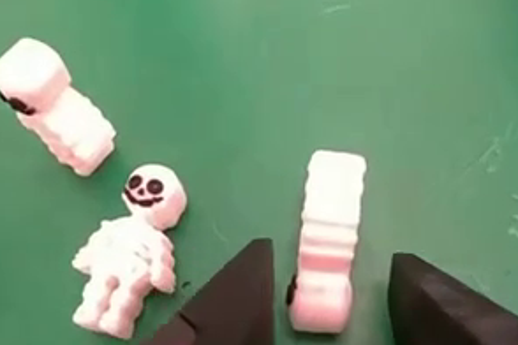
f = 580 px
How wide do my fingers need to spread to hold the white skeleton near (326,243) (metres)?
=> 0.012 m
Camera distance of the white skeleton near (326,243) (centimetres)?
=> 11.4 cm
